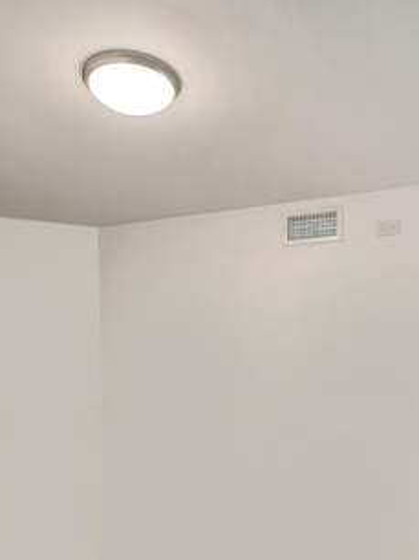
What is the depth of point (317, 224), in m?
3.50
